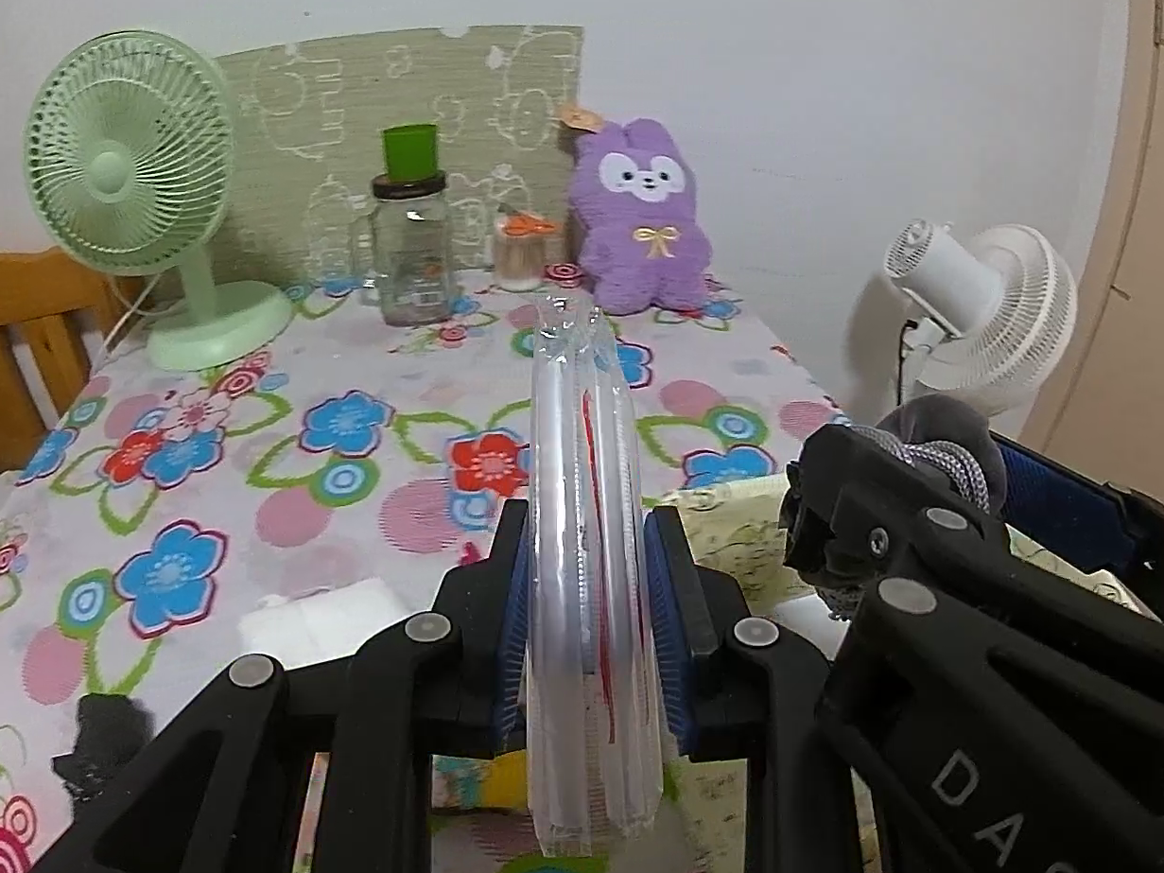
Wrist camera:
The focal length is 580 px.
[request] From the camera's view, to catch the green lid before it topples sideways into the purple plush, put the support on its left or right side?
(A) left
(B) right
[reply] B
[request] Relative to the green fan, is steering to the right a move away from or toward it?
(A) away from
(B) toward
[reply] A
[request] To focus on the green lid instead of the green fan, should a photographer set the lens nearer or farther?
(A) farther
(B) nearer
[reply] A
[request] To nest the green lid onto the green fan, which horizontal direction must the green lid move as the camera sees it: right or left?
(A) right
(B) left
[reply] B
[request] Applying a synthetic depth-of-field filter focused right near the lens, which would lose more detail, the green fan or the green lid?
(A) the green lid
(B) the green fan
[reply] A
